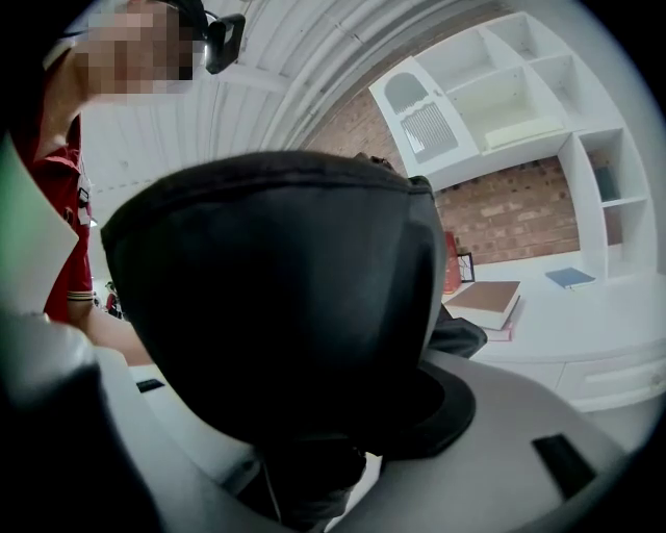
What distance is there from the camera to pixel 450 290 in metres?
0.601

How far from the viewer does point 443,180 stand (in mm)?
596

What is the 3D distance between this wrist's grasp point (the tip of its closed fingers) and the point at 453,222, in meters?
0.963

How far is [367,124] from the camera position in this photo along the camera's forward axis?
3.204 ft

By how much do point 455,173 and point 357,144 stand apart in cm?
89.4

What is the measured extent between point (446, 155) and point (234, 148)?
2624mm

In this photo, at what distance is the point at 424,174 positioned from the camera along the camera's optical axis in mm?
542

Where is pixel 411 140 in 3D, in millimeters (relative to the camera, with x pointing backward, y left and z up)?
(-541, -333, 550)

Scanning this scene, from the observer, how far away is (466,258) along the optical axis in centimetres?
65.4

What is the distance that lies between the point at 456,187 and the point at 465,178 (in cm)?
10.6

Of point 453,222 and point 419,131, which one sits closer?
point 419,131

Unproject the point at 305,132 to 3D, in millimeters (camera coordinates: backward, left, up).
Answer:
(-1538, 359, 1592)

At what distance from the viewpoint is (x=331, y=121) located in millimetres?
1237

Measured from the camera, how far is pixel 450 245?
2.077ft

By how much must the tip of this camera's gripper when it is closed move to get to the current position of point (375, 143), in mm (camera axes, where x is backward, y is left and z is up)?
(-877, -303, 969)

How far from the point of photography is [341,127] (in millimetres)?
1168

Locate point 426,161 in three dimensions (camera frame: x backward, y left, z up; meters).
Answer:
(-0.524, -0.372, 0.426)

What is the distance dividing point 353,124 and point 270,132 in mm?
939

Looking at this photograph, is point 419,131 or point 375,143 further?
point 375,143

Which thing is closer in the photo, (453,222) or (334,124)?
(453,222)

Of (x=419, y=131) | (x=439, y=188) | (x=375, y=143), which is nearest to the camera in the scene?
(x=419, y=131)

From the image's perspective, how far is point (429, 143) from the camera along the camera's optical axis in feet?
1.618

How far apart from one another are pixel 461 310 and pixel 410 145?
67.8 centimetres

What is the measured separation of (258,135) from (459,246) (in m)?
2.599

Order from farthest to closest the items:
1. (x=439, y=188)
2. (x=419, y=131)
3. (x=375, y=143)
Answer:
1. (x=375, y=143)
2. (x=439, y=188)
3. (x=419, y=131)
